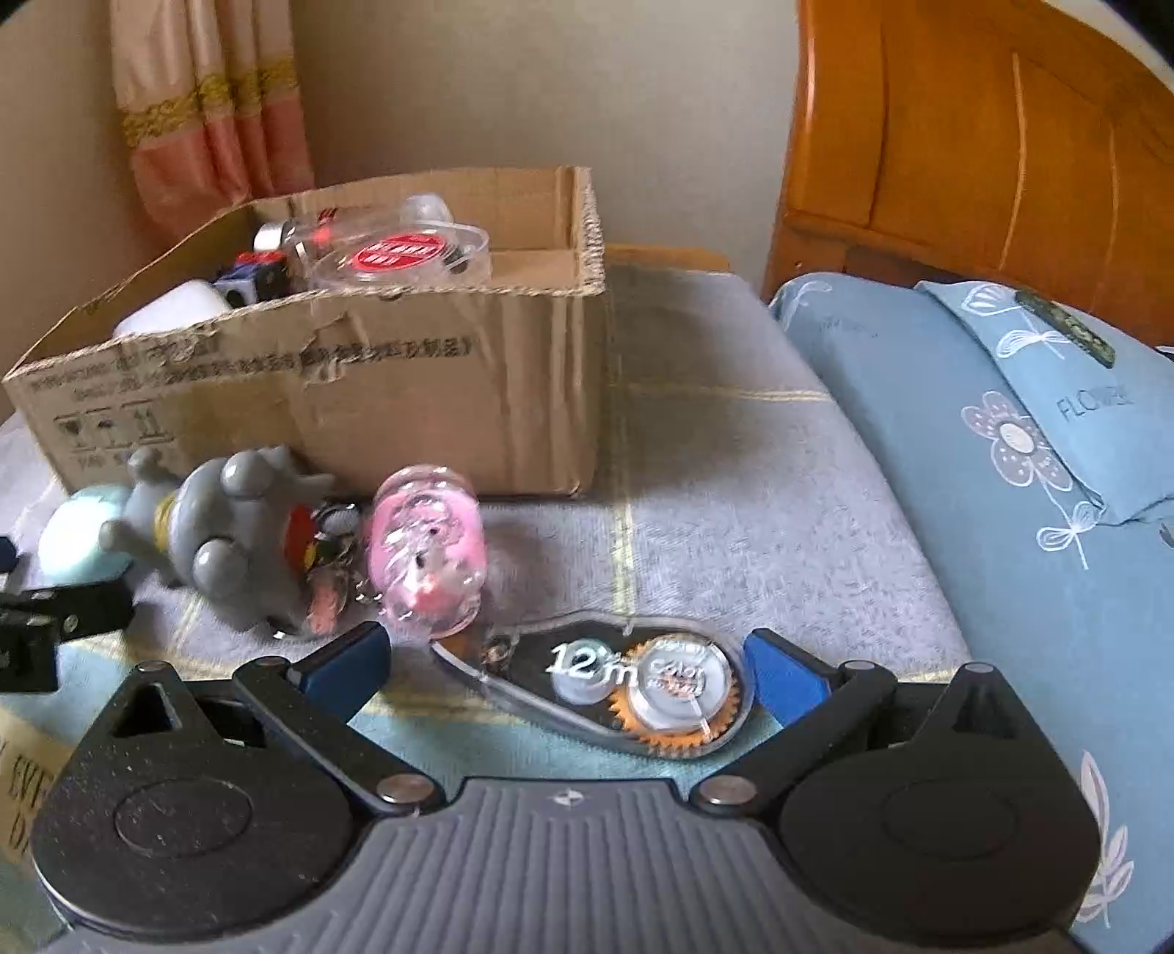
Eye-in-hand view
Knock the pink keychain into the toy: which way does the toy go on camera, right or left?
left
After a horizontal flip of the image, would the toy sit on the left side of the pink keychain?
no
